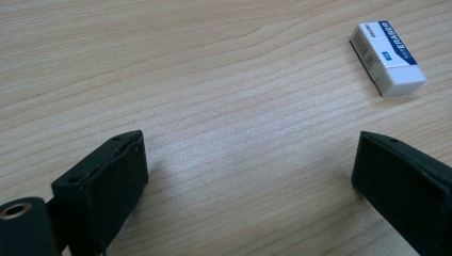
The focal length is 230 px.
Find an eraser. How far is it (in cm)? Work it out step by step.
Pixel: (387, 50)
Edges: (364, 22), (407, 93)
Apparent size = √((407 − 364)² + (93 − 22)²) = 83 px
Actual size ≈ 4.4 cm
Distance = focal length × actual size ÷ apparent size = 230 × 4.4 ÷ 83 = 12.2 cm
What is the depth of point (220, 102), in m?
0.116
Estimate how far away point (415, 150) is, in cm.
6.8
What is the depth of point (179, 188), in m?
0.096
